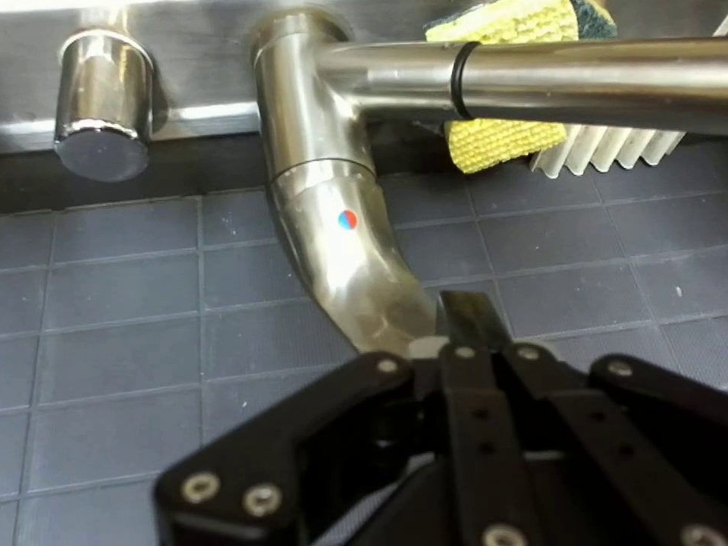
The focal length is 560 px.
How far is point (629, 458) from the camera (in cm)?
8.7
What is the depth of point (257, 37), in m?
0.30
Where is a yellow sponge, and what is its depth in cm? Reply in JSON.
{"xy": [506, 21], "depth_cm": 26.7}
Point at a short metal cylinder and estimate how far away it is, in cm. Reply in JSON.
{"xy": [105, 114], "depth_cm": 25.8}
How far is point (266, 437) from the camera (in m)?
0.10
